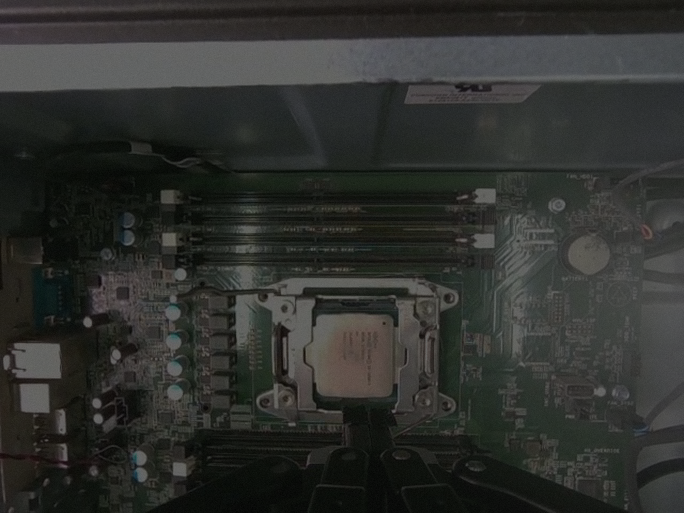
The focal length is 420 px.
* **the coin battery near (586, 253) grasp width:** 2.3 cm
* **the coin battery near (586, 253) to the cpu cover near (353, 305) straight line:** 11.6 cm
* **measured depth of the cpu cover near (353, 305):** 21.2 cm
